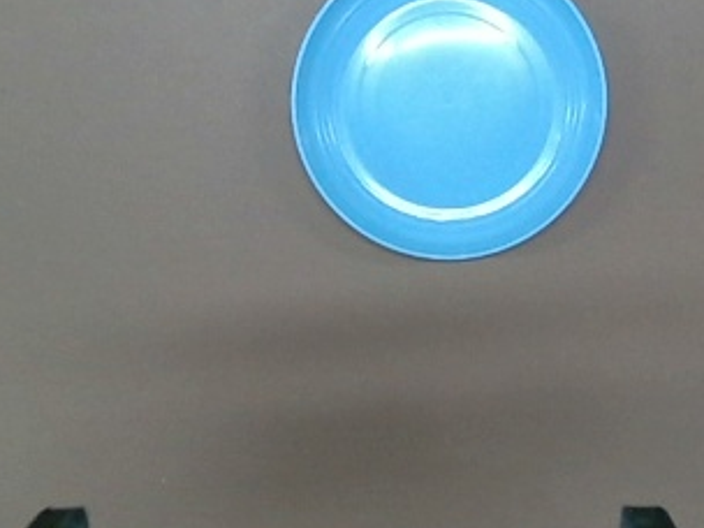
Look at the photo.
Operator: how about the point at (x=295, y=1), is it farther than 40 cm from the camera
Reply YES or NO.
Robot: YES
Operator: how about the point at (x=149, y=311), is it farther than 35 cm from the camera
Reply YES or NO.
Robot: YES
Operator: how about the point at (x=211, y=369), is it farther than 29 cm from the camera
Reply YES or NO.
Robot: YES
